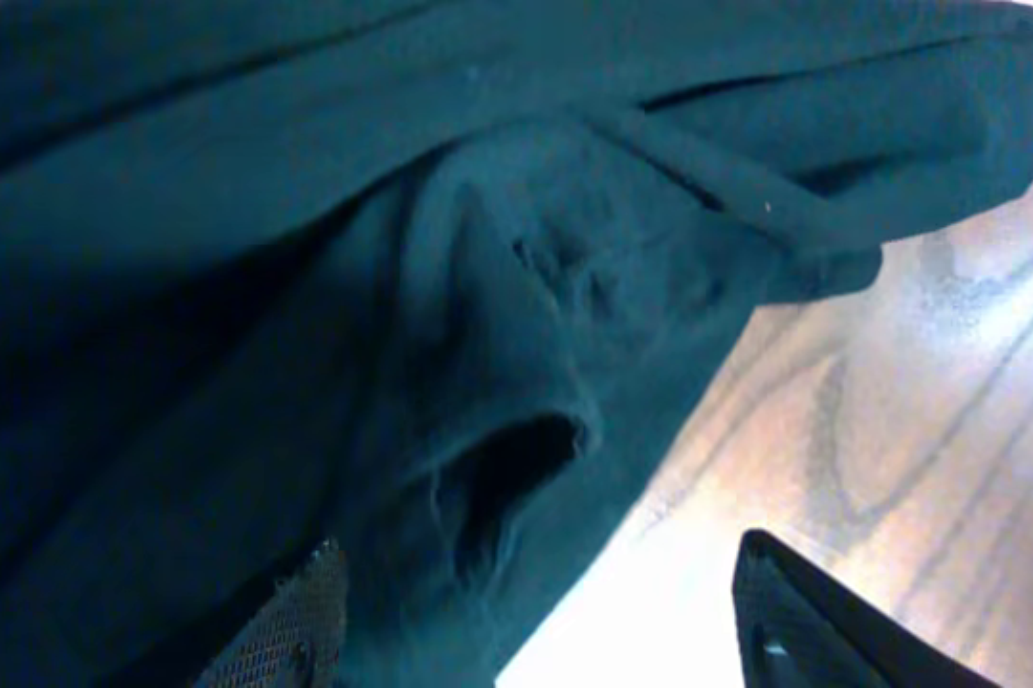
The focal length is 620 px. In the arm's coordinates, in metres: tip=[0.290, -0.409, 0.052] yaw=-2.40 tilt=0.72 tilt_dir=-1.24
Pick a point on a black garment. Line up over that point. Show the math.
Black garment: at (354, 251)
Going straight down, the gripper lands at: (459, 536)
Gap right in the picture ≈ -0.025 m
Gap up in the picture ≈ 0.060 m
Picture right, in the arm's axes = (cos(yaw), sin(yaw)) = (cos(-2.40), sin(-2.40)) = (-0.737, -0.675)
Picture up, in the arm's axes = (-sin(yaw), cos(yaw)) = (0.675, -0.737)
Move = gap right * picture right + gap up * picture up = -0.025 * (-0.737, -0.675) + 0.060 * (0.675, -0.737) = (0.059, -0.027) m
New position = tip + move = (0.290, -0.409) + (0.059, -0.027) = (0.349, -0.436) m
Distance to move = sqrt(0.059^2 + (-0.027)^2) = 0.065 m
Already lined up (within 0.02 m)? 0.065 >= 0.02, so no
